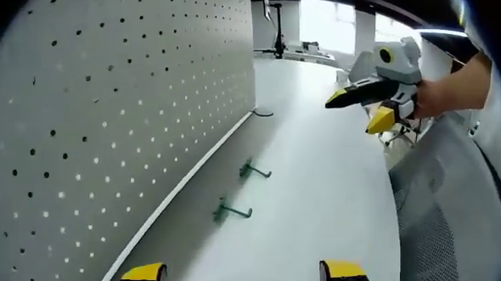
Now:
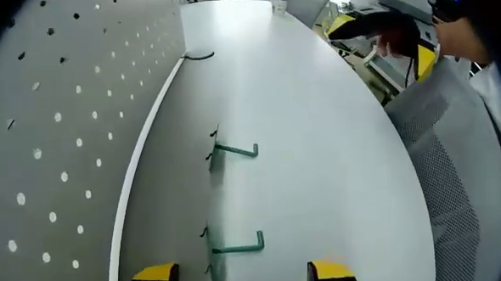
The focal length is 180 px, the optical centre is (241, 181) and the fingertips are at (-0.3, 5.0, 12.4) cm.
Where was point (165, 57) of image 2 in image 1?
[231, 104]
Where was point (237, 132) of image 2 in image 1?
[263, 162]
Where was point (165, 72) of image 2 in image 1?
[230, 120]
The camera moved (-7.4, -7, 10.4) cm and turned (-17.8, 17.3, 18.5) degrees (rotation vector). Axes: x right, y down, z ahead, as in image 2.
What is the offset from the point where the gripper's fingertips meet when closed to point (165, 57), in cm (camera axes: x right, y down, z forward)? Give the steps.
Match in image 1: (231, 104)
Lens distortion: too large to triangulate
Depth ≈ 19.4 cm
Right of the camera ≈ -10.9 cm
Down from the camera ≈ -17.6 cm
Offset = (right, down, depth) - fingertips = (-10.9, -17.6, 19.4) - (-0.3, 5.0, 12.4) = (-10.6, -22.6, 7.0) cm
Between the fingers? no
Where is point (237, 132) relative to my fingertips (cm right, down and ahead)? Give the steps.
Match in image 1: (263, 162)
Lens distortion: small
With the camera's turn undone = (263, 162) rotated by (17.8, -17.3, -18.5) degrees = (190, 104)
Disparity in x = 190 - 237 = -47 px
Pixels from centre = 190 - 241 = -51 px
Depth = (focal length * move right - pixels from centre * move ahead) / disparity = (180 * (-7.4) - (-51) * 10.4) / (-47) = (-1332 - (-530.4)) / (-47) = -801.6 / (-47) = 17.1 cm
Right of the camera ≈ -0.4 cm
Down from the camera ≈ -4.8 cm
Offset = (right, down, depth) - fingertips = (-0.4, -4.8, 17.1) - (-0.3, 5.0, 12.4) = (-0.1, -9.8, 4.7) cm
Between the fingers? no
